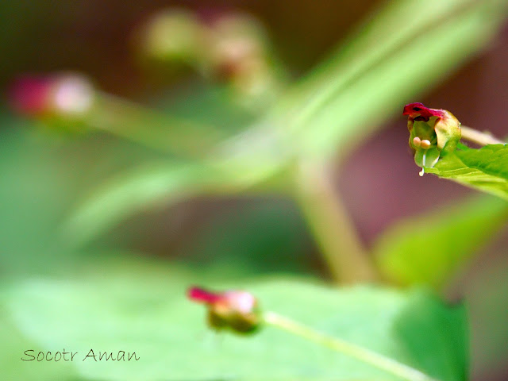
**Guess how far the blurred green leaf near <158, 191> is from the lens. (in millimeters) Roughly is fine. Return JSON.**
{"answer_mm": 89}

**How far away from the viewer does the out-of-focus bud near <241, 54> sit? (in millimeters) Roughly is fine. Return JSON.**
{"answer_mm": 97}

